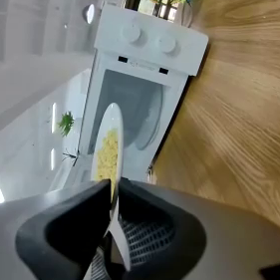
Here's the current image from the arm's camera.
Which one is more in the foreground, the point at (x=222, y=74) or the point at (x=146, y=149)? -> the point at (x=222, y=74)
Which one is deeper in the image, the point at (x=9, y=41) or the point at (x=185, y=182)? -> the point at (x=9, y=41)
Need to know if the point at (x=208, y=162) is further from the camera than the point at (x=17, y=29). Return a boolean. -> false
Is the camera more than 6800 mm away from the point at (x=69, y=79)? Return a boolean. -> false
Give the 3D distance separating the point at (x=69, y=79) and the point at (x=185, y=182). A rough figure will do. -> roughly 3684 mm
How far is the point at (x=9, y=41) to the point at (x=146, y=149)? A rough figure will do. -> roughly 3779 mm
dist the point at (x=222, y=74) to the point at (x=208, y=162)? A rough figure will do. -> roughly 161 mm
